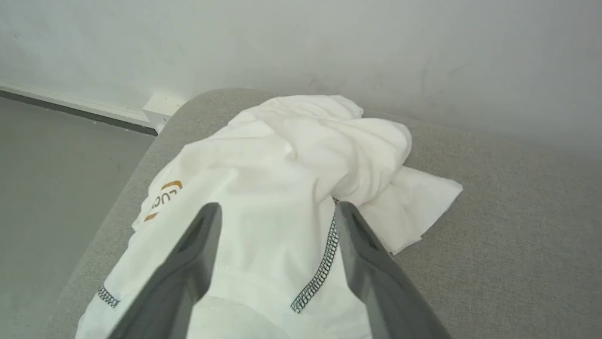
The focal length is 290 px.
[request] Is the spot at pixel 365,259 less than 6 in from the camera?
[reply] Yes
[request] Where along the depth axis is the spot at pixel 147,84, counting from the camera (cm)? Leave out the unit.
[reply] 65.4
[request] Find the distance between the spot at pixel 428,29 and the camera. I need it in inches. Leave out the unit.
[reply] 13.4
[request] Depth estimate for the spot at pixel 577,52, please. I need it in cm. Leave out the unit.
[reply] 29.9
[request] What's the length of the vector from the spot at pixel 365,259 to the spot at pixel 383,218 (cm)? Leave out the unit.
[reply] 16.9
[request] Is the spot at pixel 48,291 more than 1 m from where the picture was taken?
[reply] No
